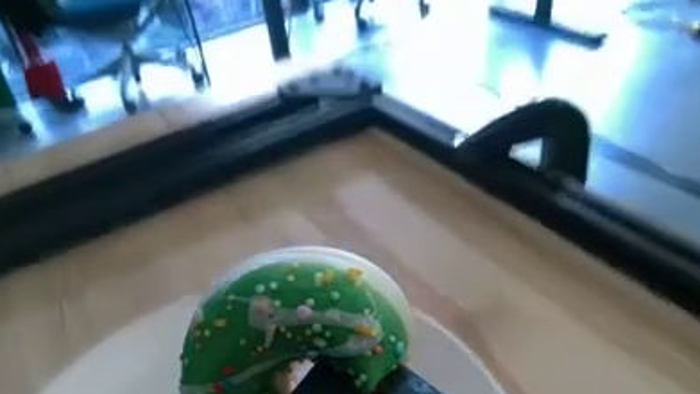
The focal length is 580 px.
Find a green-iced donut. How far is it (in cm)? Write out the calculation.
Location: (292, 355)
Endpoints: (179, 389), (396, 283)
Span in the image = sqrt((396 - 179)^2 + (389 - 283)^2) = 242 px
True span ≈ 4.2 cm
Distance = focal length * true span / span in the image = 580 * 4.2 / 242 = 10.1 cm
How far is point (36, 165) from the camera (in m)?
0.447
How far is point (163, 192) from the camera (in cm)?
38.9
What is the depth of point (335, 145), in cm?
41.8
